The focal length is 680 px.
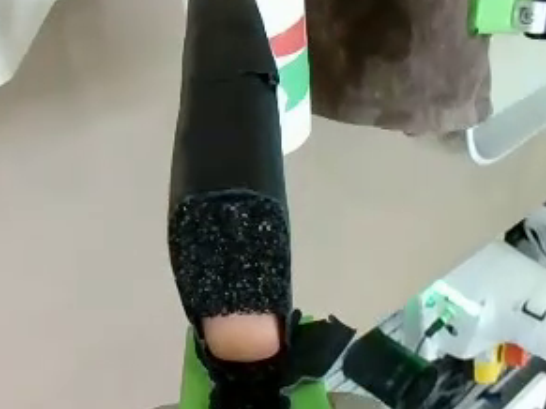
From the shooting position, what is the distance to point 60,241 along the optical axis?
35.5cm

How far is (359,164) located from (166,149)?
177 millimetres

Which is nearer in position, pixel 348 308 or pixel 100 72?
pixel 100 72

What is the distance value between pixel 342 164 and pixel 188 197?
1.268ft

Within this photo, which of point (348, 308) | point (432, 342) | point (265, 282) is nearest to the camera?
point (265, 282)

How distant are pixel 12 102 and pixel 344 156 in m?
0.253

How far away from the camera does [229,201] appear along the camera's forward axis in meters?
0.111

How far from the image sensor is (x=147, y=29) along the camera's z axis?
342 millimetres

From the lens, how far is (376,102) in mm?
328

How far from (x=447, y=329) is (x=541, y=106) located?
0.405 m

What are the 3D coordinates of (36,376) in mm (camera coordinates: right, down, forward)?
(-140, 103, 378)

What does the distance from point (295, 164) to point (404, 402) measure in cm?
51.3

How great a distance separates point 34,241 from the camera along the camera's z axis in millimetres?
344

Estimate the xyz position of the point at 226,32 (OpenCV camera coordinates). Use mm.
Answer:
(-11, -39, 149)

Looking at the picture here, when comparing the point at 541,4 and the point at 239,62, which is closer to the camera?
the point at 239,62

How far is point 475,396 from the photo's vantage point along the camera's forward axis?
1091mm

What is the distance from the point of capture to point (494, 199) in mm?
678

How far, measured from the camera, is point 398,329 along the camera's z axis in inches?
35.78

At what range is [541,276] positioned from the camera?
33.90 inches

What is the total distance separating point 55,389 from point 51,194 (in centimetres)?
13.0

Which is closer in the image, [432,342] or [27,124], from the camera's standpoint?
[27,124]

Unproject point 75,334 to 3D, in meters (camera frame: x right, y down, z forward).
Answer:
(-0.117, 0.078, 0.386)

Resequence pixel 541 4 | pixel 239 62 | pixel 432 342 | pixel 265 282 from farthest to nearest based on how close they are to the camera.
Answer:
pixel 432 342
pixel 541 4
pixel 239 62
pixel 265 282
